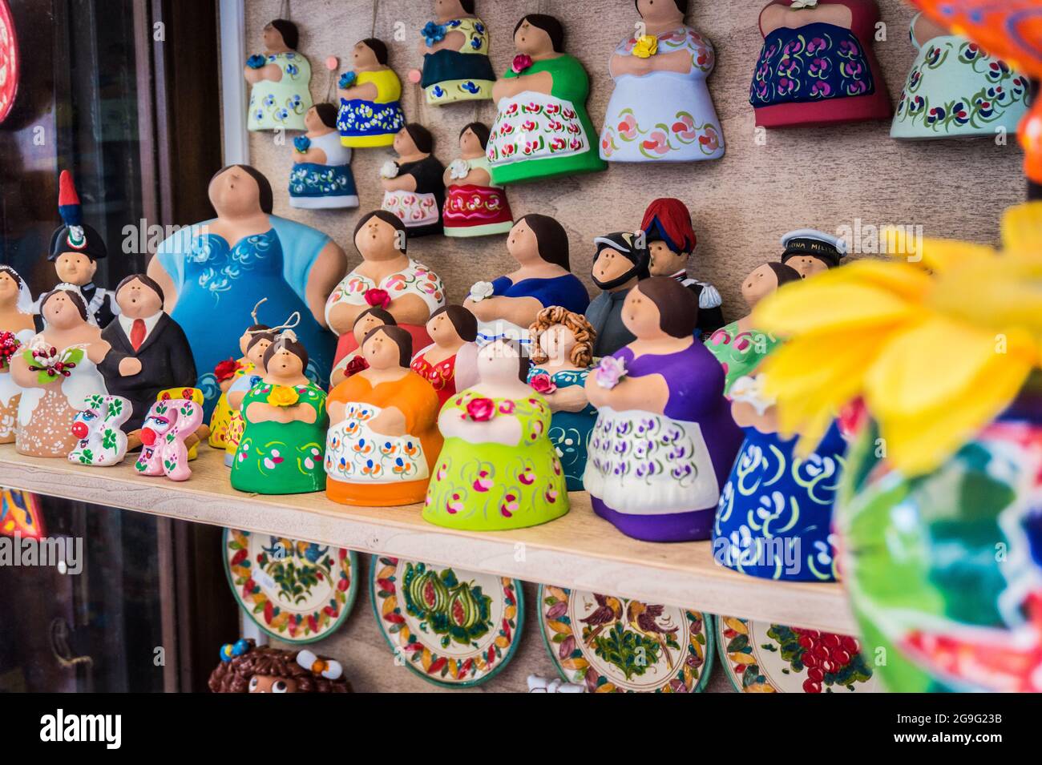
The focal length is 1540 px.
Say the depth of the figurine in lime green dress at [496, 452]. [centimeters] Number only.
68.0

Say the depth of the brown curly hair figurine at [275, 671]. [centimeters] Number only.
89.4

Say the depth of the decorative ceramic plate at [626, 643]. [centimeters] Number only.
81.6

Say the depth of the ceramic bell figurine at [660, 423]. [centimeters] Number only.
65.0

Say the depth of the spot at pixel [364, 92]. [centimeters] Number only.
88.5

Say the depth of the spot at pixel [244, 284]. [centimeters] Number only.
85.0

